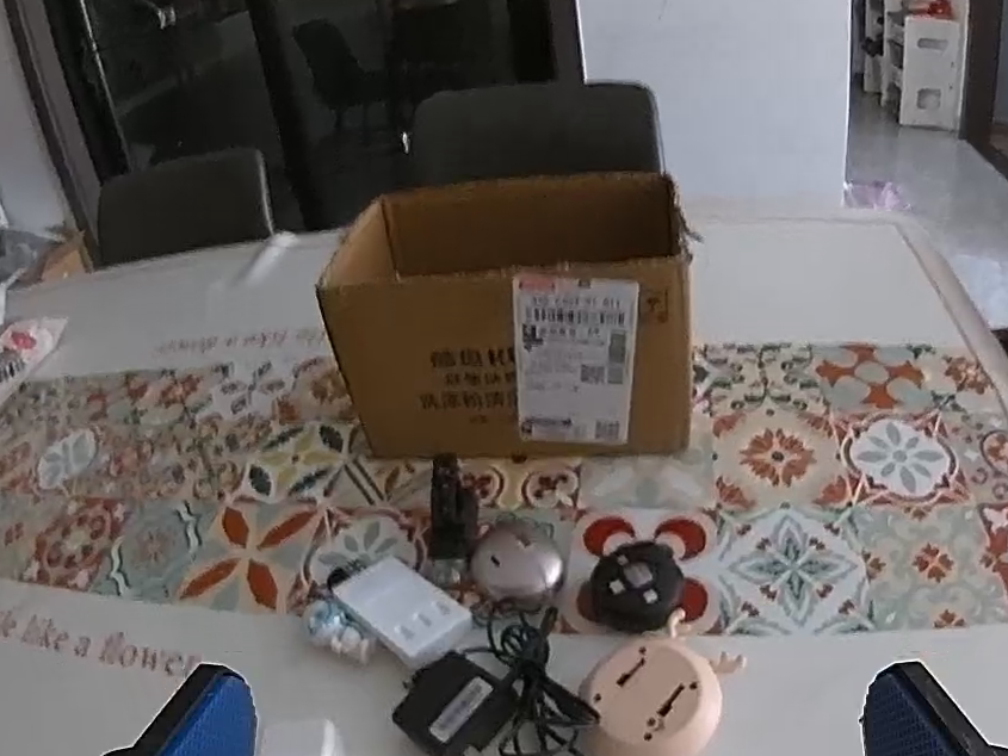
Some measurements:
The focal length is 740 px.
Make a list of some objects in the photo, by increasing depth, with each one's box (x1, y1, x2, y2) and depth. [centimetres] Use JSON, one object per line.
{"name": "black round device", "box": [587, 540, 685, 634], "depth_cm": 39.6}
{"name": "silver computer mouse", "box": [469, 521, 565, 605], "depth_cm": 41.7}
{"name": "brown cardboard box", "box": [317, 173, 692, 457], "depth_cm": 42.9}
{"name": "dark gray chair", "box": [95, 148, 274, 267], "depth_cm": 95.5}
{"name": "dark gray chair", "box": [407, 81, 663, 186], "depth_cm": 95.6}
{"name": "brown cardboard box", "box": [37, 230, 89, 283], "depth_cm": 179.3}
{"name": "white rectangular box", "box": [885, 13, 963, 129], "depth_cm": 289.1}

